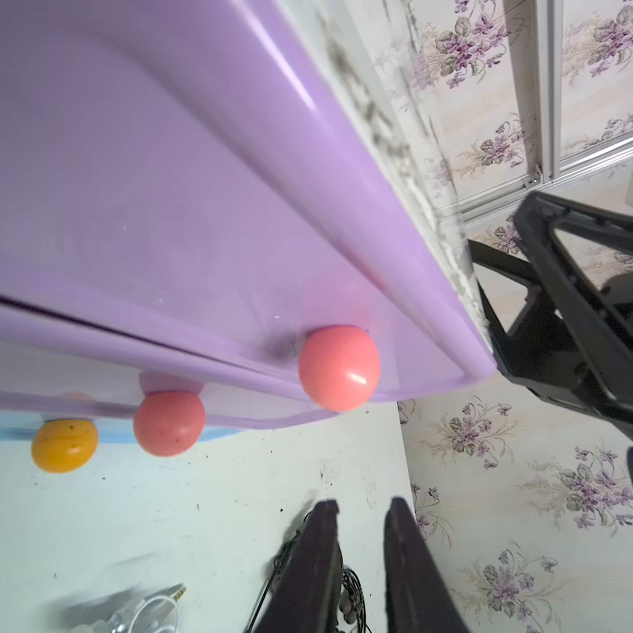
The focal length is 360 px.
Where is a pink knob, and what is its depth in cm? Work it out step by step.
Pixel: (339, 358)
Edges: (339, 326), (339, 411)
Span in pixels = 411 - 326 = 85 px
Real span: about 2.2 cm
Depth = focal length * real span / span in pixels = 360 * 2.2 / 85 = 9.3 cm
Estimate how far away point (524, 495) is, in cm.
62.1
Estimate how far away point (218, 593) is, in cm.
25.4
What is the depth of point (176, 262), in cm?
5.9
